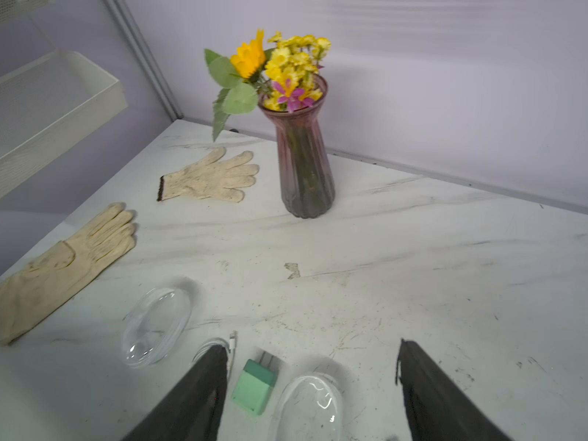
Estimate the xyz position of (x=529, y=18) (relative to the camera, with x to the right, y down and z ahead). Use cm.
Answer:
(29.9, -23.9, 28.7)

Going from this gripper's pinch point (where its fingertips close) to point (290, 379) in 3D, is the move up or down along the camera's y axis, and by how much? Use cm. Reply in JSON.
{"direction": "down", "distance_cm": 14.7}

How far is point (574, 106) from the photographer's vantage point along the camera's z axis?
0.322 m

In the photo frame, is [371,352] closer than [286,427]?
No

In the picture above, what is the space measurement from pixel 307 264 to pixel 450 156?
1.121 feet

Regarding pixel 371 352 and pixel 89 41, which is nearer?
pixel 371 352

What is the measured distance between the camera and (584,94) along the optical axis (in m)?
0.309

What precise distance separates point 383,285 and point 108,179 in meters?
0.702

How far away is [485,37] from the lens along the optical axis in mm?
320

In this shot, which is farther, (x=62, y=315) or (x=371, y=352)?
(x=62, y=315)

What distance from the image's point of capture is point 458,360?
0.310 meters

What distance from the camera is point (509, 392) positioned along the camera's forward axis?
0.284m

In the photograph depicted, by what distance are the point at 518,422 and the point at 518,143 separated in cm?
37.8

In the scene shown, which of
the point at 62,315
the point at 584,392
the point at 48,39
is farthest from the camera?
the point at 48,39

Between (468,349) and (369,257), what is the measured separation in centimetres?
17.2

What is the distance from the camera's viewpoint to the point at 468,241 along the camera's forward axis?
1.296 ft

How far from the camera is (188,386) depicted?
0.075 metres

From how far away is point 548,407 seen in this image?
27.1cm

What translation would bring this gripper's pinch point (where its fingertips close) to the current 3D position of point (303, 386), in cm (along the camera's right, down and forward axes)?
(0.6, 15.3, 23.0)

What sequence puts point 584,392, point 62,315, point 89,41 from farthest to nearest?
point 89,41 → point 62,315 → point 584,392

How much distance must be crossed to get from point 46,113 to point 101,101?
13.1cm

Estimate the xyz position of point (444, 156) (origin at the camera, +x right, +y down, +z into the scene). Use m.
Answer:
(0.300, -0.118, 0.469)

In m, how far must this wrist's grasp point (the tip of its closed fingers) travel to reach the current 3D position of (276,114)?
0.269

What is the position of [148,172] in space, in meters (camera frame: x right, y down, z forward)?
(-0.350, -0.109, 0.626)

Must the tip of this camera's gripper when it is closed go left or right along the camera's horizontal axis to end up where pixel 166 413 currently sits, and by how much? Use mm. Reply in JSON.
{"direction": "left", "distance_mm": 40}

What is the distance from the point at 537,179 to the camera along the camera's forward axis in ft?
1.356

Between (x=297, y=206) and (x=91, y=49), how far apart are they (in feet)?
1.873
